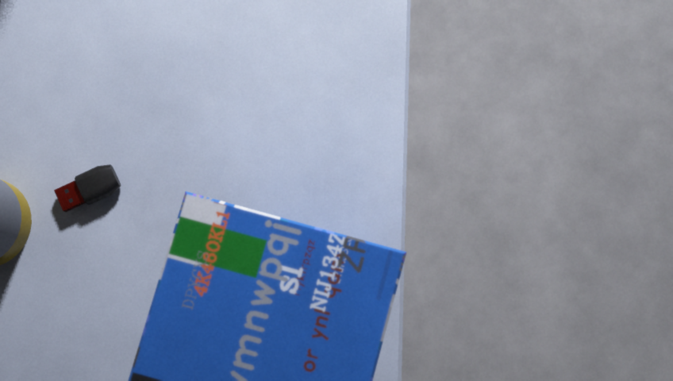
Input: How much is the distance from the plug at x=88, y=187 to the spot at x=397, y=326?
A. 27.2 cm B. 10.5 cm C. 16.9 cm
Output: C
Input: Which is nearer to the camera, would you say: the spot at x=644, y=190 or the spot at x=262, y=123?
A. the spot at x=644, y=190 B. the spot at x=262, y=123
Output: B
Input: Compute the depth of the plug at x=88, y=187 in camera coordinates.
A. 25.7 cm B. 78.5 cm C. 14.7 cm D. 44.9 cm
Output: D
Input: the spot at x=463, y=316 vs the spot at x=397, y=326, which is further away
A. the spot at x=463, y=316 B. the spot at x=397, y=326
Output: A
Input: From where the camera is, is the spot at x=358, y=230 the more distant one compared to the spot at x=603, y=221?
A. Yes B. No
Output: B
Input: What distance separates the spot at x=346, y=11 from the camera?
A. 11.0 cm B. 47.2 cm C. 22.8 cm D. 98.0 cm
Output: B
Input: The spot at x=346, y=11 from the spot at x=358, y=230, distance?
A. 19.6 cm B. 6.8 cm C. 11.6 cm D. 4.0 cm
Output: C
